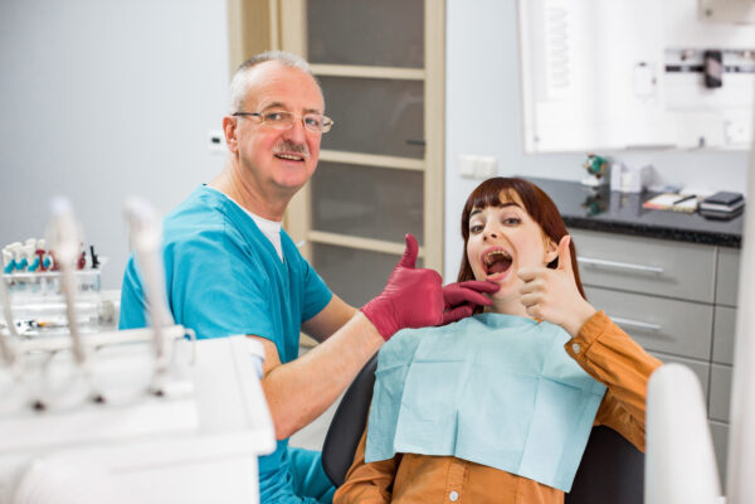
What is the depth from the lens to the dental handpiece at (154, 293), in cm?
68.2
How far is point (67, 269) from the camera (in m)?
0.673
